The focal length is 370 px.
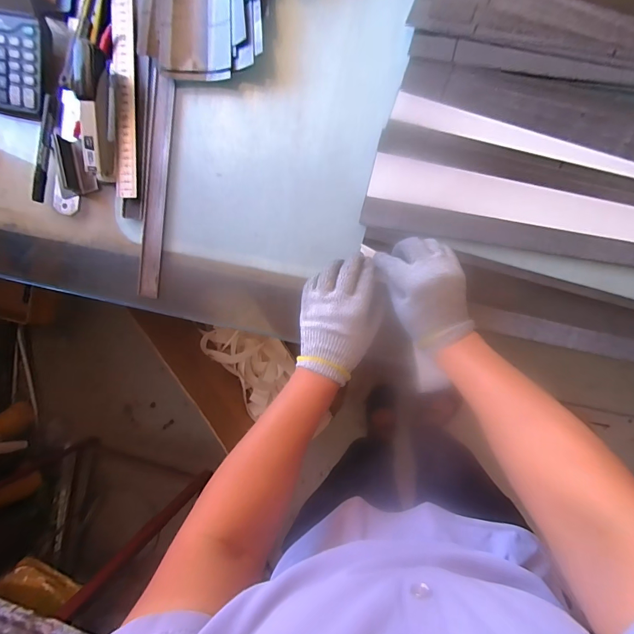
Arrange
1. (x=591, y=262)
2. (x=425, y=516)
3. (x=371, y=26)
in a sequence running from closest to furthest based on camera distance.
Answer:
1. (x=425, y=516)
2. (x=591, y=262)
3. (x=371, y=26)

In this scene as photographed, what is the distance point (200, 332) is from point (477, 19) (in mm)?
868

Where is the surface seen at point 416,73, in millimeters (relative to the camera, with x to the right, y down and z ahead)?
(112, -273, 453)

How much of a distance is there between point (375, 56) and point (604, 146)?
28.5 centimetres

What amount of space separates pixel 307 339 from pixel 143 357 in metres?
1.15

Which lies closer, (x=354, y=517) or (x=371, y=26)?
(x=354, y=517)

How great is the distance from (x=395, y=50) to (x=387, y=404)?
1028mm

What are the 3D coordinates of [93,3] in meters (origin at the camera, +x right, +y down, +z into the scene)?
(-0.299, -0.413, 0.536)

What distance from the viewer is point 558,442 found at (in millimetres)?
290

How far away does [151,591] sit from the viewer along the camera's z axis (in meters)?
0.26

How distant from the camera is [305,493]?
120.1 centimetres

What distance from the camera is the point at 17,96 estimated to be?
1.817 ft

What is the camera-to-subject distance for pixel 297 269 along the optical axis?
50.5 centimetres

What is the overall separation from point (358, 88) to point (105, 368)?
137.3 cm

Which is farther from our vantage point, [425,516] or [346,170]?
[346,170]

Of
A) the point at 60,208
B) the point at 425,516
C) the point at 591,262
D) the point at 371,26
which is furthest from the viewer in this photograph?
the point at 60,208

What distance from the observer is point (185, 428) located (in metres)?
1.49

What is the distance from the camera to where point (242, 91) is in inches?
20.42

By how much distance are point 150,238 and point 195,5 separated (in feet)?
0.96

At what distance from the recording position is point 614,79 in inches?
17.07

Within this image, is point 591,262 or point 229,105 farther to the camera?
point 229,105

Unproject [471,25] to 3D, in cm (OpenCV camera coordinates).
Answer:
(17.5, -32.6, 45.8)

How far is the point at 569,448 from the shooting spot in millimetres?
281
